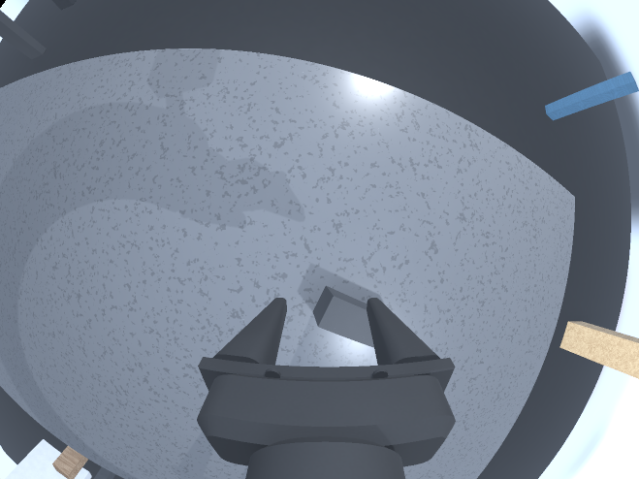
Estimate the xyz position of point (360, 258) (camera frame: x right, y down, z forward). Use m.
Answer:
(0.037, 0.017, 0.223)

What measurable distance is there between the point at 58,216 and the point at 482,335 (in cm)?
53.3

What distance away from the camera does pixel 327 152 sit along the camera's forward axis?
21.6 cm

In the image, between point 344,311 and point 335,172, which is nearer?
point 344,311

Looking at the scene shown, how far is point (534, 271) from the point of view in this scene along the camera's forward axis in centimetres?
25.9

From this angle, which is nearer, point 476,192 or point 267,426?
point 267,426

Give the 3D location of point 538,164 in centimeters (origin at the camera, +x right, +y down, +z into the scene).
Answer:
(136.6, -47.9, 108.0)

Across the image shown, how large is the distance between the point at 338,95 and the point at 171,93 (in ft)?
0.566

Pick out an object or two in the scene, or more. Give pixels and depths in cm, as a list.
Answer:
- block (343, 316): 18.3 cm

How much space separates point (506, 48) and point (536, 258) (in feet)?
6.310

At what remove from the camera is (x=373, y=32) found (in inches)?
36.22

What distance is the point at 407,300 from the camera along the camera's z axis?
23.0 cm

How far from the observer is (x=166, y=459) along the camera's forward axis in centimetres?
19.7

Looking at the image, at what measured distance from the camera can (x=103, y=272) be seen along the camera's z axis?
18.9 cm

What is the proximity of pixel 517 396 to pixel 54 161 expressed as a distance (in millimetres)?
766

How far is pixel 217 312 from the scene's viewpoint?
20.7 centimetres

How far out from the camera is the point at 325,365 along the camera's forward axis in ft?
0.726
